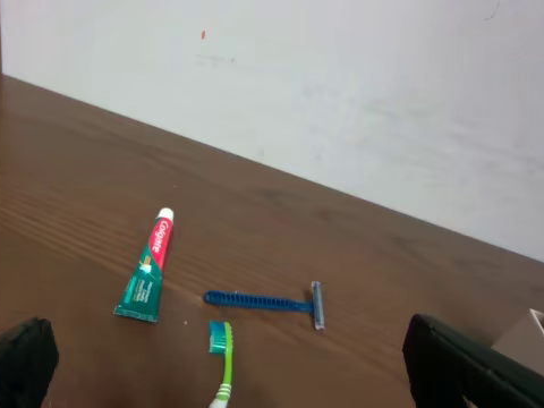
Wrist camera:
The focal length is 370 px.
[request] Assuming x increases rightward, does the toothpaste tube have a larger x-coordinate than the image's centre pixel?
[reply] no
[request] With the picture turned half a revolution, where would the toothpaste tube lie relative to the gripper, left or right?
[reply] right
